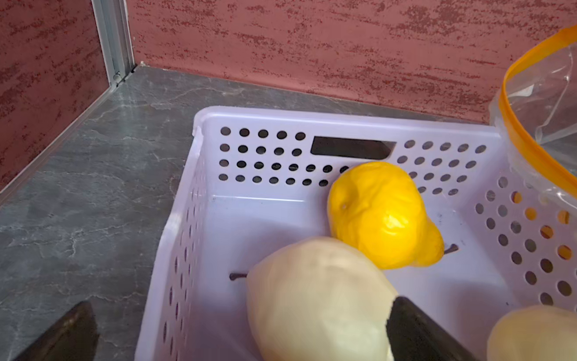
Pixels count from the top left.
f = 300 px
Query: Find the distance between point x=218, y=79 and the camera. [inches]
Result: approximately 16.3 inches
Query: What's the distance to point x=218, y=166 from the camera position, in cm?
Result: approximately 23.7 centimeters
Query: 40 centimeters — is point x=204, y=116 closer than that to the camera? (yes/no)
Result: yes
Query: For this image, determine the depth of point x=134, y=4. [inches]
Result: approximately 15.1 inches
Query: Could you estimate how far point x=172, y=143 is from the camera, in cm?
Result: approximately 31.0 centimeters
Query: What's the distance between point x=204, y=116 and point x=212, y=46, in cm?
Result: approximately 26.9 centimeters
